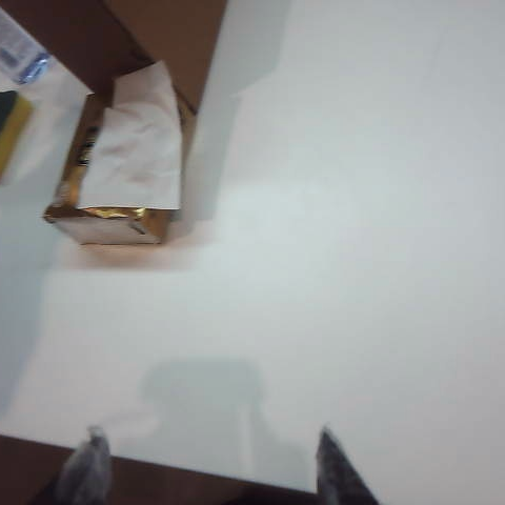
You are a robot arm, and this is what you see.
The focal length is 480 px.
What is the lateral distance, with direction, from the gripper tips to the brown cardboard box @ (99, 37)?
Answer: left: 13.2 centimetres
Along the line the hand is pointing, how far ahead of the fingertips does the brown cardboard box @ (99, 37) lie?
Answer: about 36.7 centimetres
